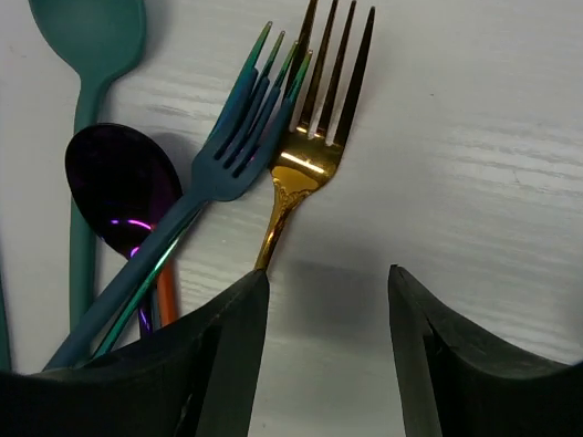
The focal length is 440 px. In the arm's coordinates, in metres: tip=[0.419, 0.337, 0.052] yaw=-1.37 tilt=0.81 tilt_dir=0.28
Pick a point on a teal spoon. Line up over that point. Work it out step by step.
Teal spoon: pixel (86, 1)
Going straight down, the gripper lands at: (333, 268)
Gap right in the picture ≈ -0.084 m
Gap up in the picture ≈ 0.097 m
Picture right, in the arm's axes = (cos(yaw), sin(yaw)) = (cos(-1.37), sin(-1.37)) = (0.199, -0.980)
Picture up, in the arm's axes = (-sin(yaw), cos(yaw)) = (0.980, 0.199)
Move = gap right × picture right + gap up × picture up = -0.084 × (0.199, -0.980) + 0.097 × (0.980, 0.199) = (0.078, 0.102) m
Target = tip + move = (0.419, 0.337) + (0.078, 0.102) = (0.497, 0.439) m
Distance to move = √(0.078² + 0.102²) = 0.128 m
Lined up before moving (within 0.02 m)? 0.128 ≥ 0.02, so no
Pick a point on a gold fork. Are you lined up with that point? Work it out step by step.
Gold fork: pixel (304, 165)
Going straight down, the gripper lands at: (333, 268)
Gap right in the picture ≈ -0.009 m
Gap up in the picture ≈ 0.039 m
Picture right, in the arm's axes = (cos(yaw), sin(yaw)) = (cos(-1.37), sin(-1.37)) = (0.199, -0.980)
Picture up, in the arm's axes = (-sin(yaw), cos(yaw)) = (0.980, 0.199)
Move = gap right × picture right + gap up × picture up = -0.009 × (0.199, -0.980) + 0.039 × (0.980, 0.199) = (0.036, 0.017) m
Target = tip + move = (0.419, 0.337) + (0.036, 0.017) = (0.455, 0.354) m
Distance to move = √(0.036² + 0.017²) = 0.040 m
Lined up (within 0.02 m)? 0.040 ≥ 0.02, so no
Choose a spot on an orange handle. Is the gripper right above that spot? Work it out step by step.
Orange handle: pixel (165, 281)
Going straight down, the gripper lands at: (333, 268)
Gap right in the picture ≈ -0.065 m
Gap up in the picture ≈ -0.005 m
Picture right, in the arm's axes = (cos(yaw), sin(yaw)) = (cos(-1.37), sin(-1.37)) = (0.199, -0.980)
Picture up, in the arm's axes = (-sin(yaw), cos(yaw)) = (0.980, 0.199)
Move = gap right × picture right + gap up × picture up = -0.065 × (0.199, -0.980) + (-0.005) × (0.980, 0.199) = (-0.018, 0.063) m
Target = tip + move = (0.419, 0.337) + (-0.018, 0.063) = (0.401, 0.400) m
Distance to move = √((-0.018)² + 0.063²) = 0.066 m
Lined up (within 0.02 m)? 0.066 ≥ 0.02, so no
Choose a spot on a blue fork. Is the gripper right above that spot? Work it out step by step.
Blue fork: pixel (236, 154)
Going straight down, the gripper lands at: (333, 268)
Gap right in the picture ≈ -0.034 m
Gap up in the picture ≈ 0.043 m
Picture right, in the arm's axes = (cos(yaw), sin(yaw)) = (cos(-1.37), sin(-1.37)) = (0.199, -0.980)
Picture up, in the arm's axes = (-sin(yaw), cos(yaw)) = (0.980, 0.199)
Move = gap right × picture right + gap up × picture up = -0.034 × (0.199, -0.980) + 0.043 × (0.980, 0.199) = (0.035, 0.042) m
Target = tip + move = (0.419, 0.337) + (0.035, 0.042) = (0.454, 0.379) m
Distance to move = √(0.035² + 0.042²) = 0.055 m
Lined up (within 0.02 m)? 0.055 ≥ 0.02, so no
